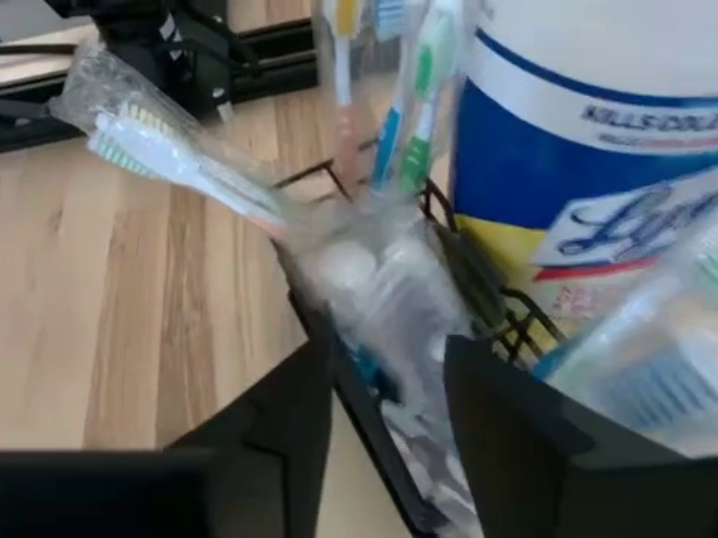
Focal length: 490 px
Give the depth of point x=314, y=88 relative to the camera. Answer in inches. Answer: 16.4
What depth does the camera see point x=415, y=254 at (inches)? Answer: 7.6
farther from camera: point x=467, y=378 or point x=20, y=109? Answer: point x=20, y=109
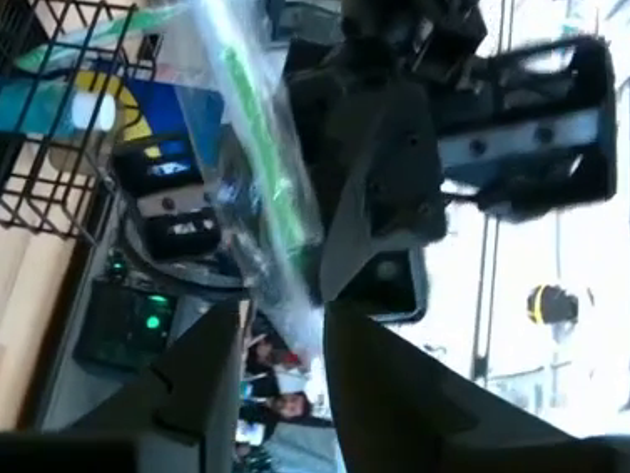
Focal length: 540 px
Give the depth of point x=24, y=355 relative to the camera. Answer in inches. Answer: 18.9
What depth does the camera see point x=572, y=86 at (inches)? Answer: 7.8
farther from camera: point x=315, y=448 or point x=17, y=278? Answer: point x=315, y=448
